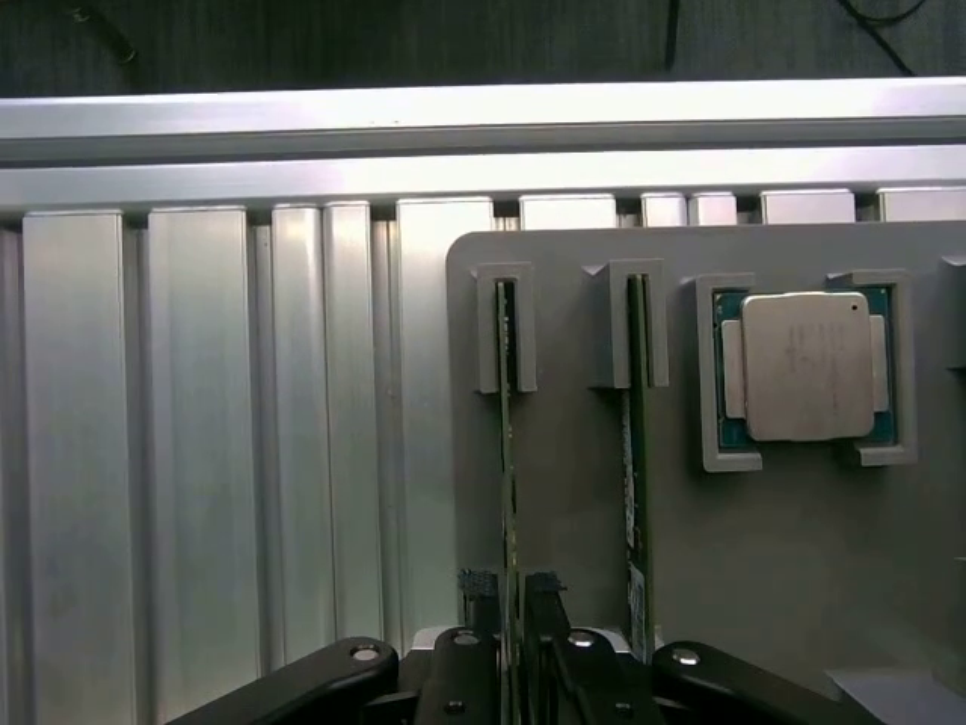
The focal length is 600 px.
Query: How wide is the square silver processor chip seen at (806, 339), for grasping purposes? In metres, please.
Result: 0.038 m
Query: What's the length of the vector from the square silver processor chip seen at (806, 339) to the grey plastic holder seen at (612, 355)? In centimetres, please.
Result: 6.0 cm
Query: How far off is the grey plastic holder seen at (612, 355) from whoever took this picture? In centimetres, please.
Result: 16.2 cm
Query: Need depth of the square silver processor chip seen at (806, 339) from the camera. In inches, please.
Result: 6.8 in
